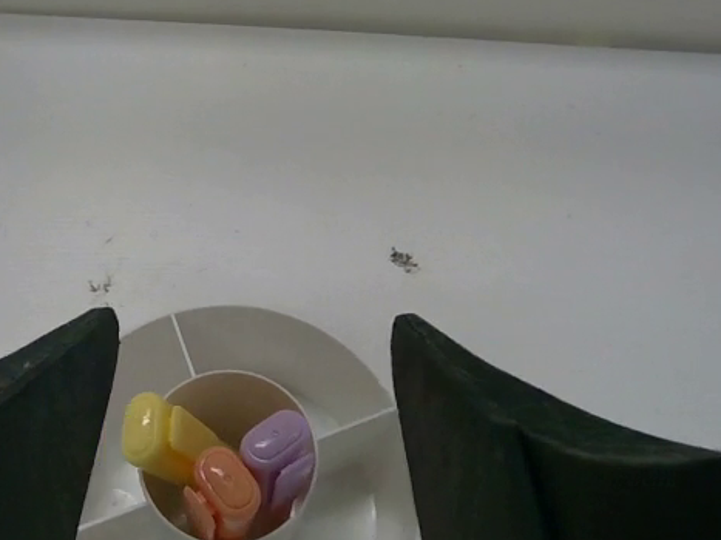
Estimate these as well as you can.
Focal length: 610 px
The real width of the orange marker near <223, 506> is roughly 2.2 centimetres.
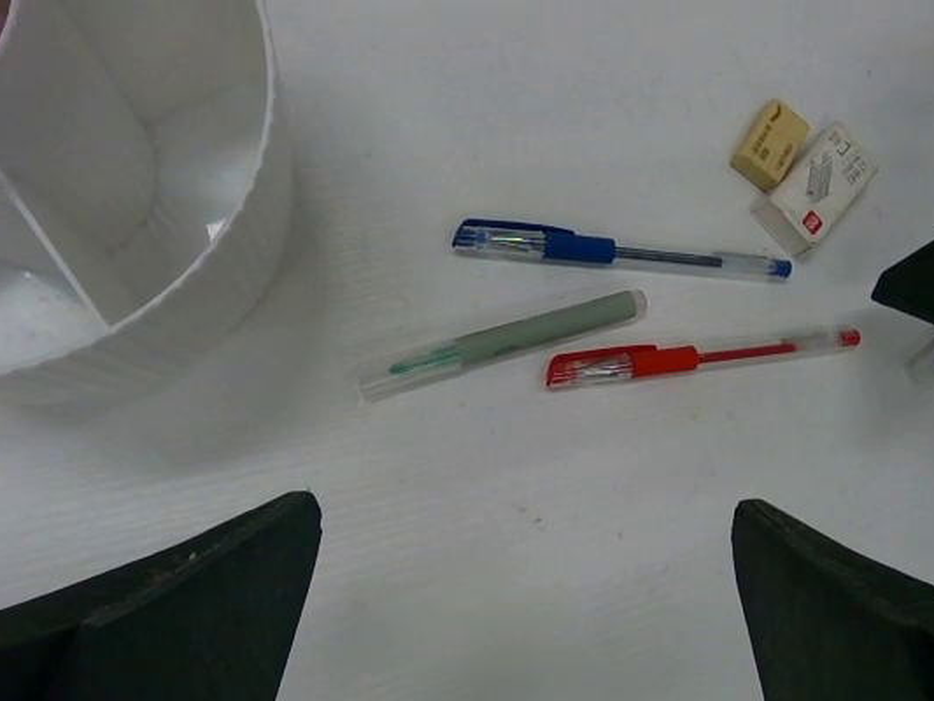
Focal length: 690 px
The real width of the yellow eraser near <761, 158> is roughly 2.2 centimetres.
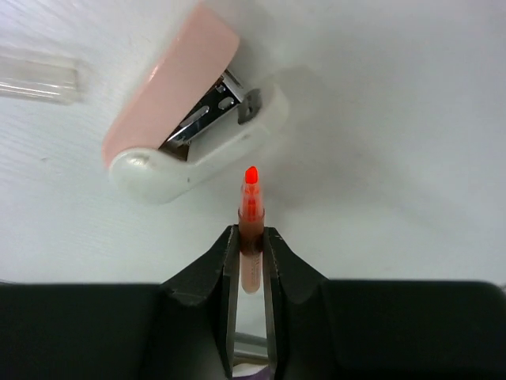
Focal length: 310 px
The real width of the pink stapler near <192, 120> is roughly 3.5 centimetres.
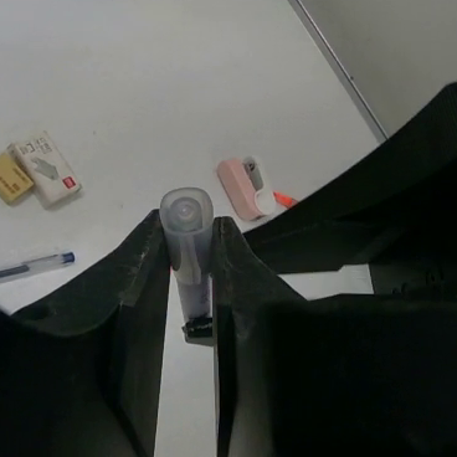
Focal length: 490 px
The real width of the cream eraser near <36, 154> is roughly 2.9 centimetres.
